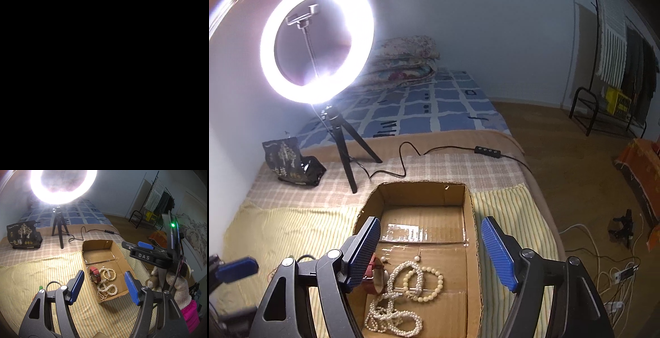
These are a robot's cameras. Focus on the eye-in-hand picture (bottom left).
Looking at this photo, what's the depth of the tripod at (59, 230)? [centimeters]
33.0 cm
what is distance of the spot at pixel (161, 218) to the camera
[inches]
72.4 in
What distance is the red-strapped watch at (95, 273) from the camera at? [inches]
10.4 in
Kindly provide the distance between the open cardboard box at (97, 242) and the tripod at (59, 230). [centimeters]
19.7 cm
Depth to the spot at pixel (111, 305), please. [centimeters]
25.1 cm
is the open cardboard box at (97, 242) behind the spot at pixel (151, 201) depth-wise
no
